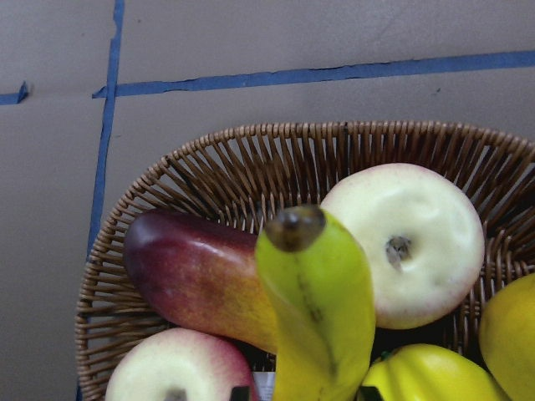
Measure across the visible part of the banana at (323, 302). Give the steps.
True size ≈ 3.2 cm
Edges: (274, 309), (372, 297)
Apparent size = √((372 − 274)² + (309 − 297)²) = 99 px
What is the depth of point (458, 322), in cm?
20.5
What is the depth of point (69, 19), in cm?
33.1
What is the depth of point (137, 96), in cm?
30.2
